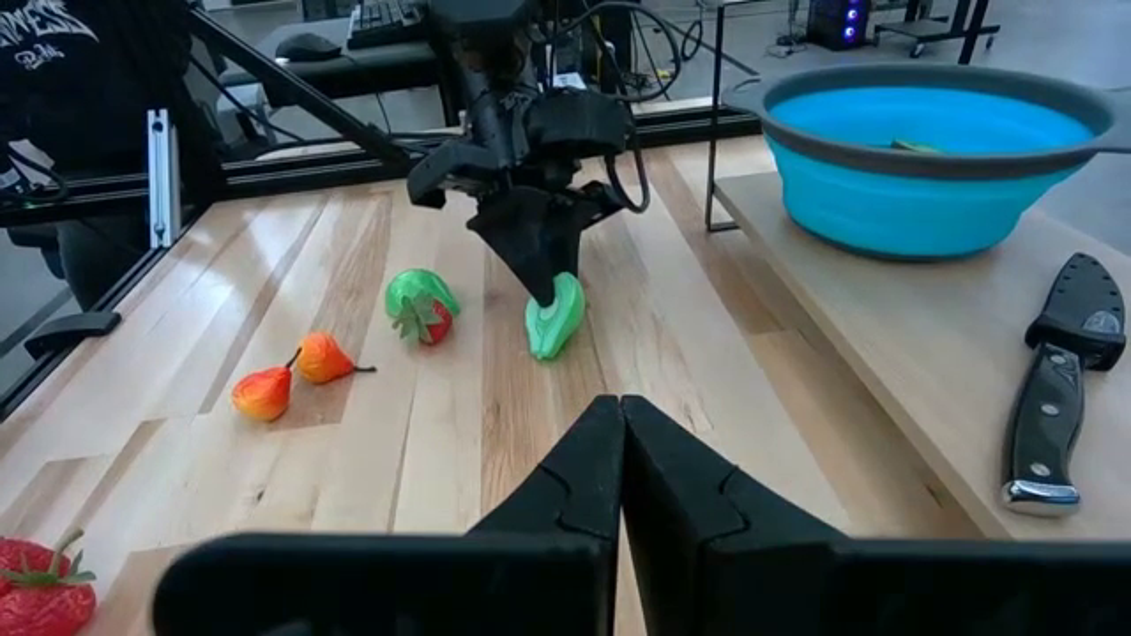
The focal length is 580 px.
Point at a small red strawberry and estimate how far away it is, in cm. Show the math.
Pixel: (426, 318)
Edge pixels: (400, 310), (450, 328)
Apparent size = √((450 - 400)² + (328 - 310)²) = 53 px
Real size ≈ 3.7 cm
Depth = focal length · real size / apparent size = 580 · 3.7 / 53 = 40.5 cm
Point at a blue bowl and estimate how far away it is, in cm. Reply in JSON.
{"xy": [1002, 129], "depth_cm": 38.9}
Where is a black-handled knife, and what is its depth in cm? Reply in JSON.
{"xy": [1073, 334], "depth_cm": 27.0}
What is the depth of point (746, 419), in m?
0.33
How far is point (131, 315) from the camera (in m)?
0.48
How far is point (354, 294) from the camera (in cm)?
47.7
